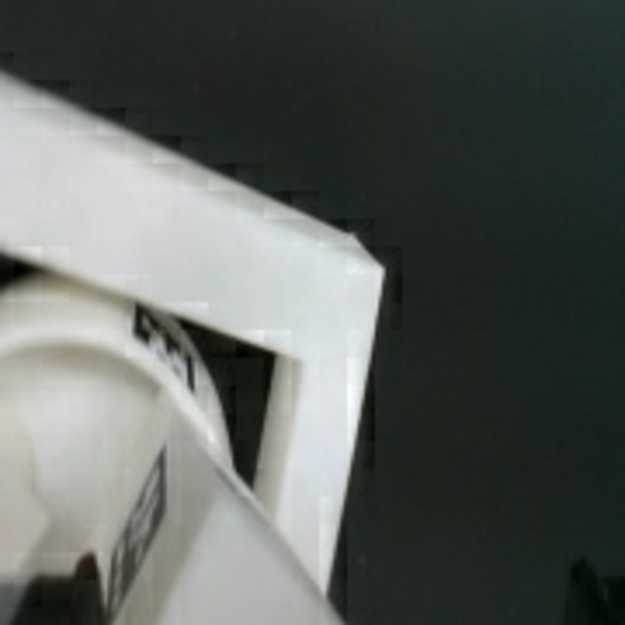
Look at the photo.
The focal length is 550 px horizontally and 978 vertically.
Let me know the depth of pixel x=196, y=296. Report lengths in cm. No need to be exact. I'd estimate 15 cm.
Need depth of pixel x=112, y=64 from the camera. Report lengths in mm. It's 159 mm away.
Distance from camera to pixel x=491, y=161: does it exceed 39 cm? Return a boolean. False
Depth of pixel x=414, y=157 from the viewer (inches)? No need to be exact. Maybe 7 in.
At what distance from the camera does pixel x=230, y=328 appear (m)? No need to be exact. It's roughly 0.15 m from the lens.
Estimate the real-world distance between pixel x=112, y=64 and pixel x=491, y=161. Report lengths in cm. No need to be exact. Approximately 13 cm.
